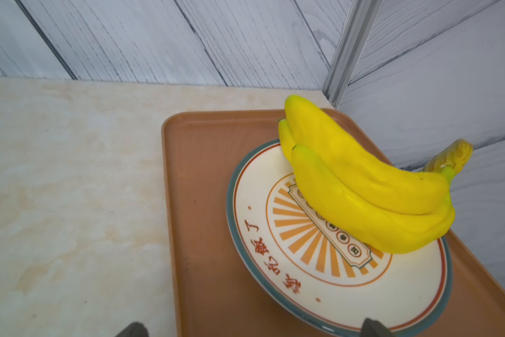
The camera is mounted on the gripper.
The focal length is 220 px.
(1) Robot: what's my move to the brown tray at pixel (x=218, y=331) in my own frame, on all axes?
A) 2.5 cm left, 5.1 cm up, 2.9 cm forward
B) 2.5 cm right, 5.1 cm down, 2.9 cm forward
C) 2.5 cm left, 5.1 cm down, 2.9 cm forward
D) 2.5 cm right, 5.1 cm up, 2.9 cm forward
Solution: C
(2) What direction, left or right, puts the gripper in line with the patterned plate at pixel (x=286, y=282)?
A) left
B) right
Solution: B
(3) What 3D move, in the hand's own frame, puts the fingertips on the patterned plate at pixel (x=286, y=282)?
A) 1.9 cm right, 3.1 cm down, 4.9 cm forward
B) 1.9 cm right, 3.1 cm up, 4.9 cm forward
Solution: A
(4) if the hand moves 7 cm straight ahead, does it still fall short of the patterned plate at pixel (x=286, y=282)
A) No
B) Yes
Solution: A
